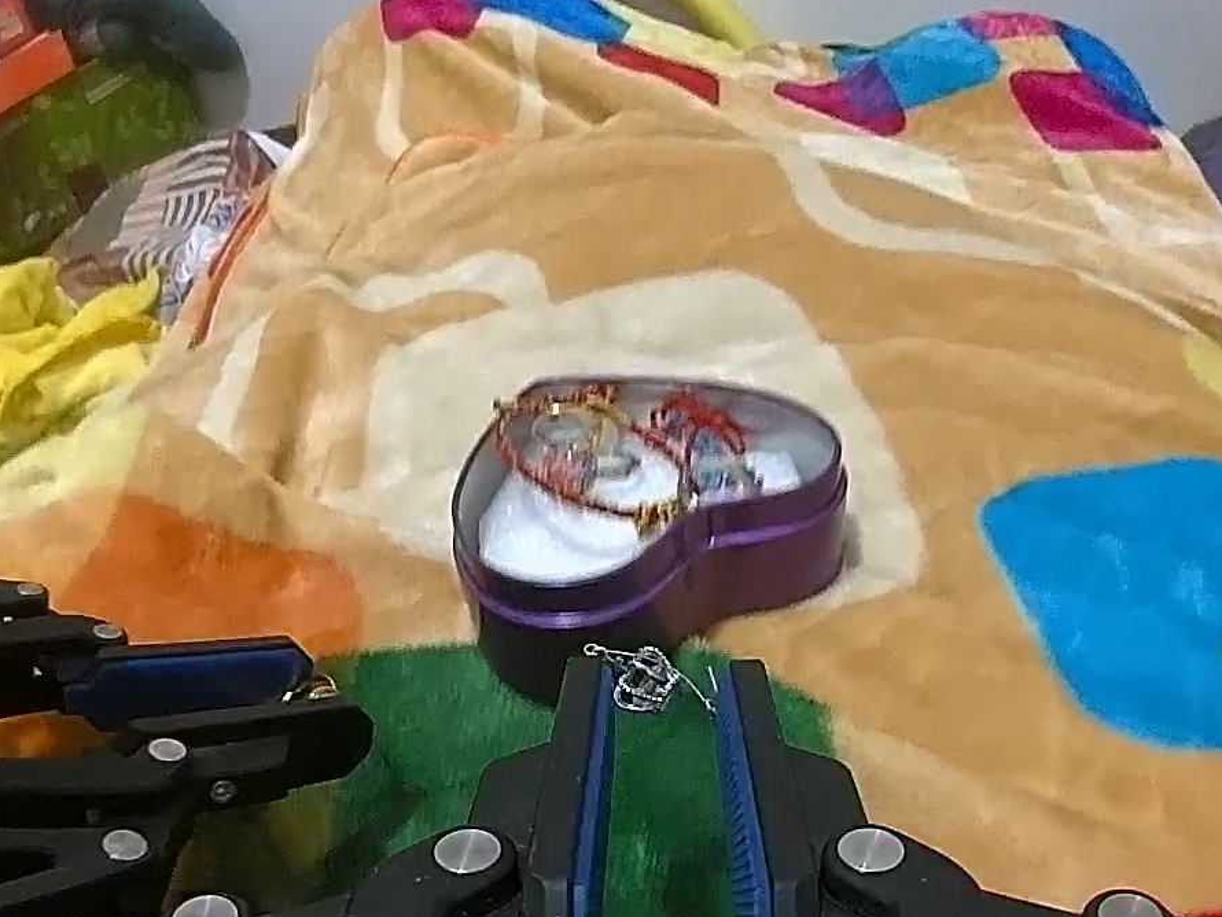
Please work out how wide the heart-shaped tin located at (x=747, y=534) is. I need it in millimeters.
roughly 102 mm
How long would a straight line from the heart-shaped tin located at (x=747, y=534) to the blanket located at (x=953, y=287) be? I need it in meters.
It comes to 0.170 m.
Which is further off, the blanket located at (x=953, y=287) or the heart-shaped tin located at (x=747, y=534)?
I think the blanket.
